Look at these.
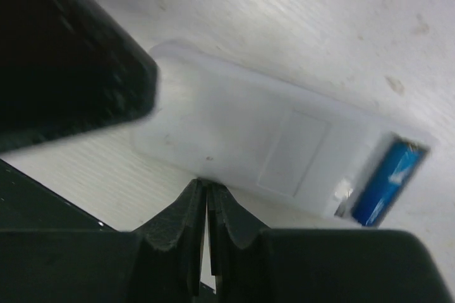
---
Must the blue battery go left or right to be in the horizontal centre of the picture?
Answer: left
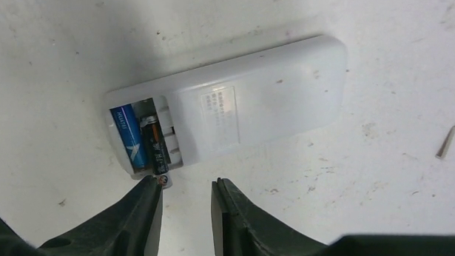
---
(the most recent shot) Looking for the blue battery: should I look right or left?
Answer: left
